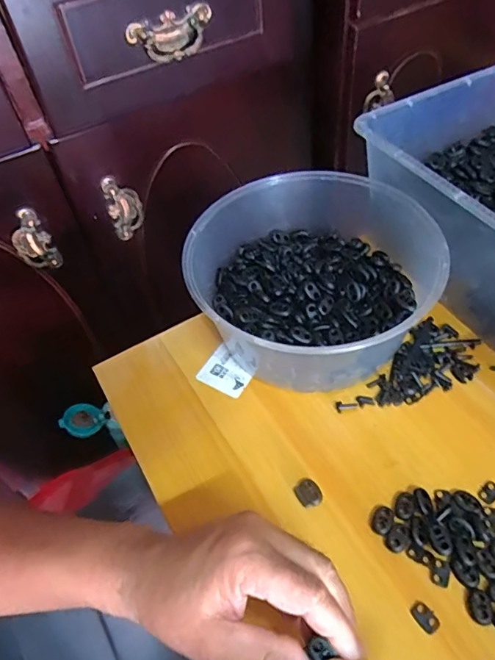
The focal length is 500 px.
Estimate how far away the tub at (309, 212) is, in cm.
49.2
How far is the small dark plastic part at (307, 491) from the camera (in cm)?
40.3
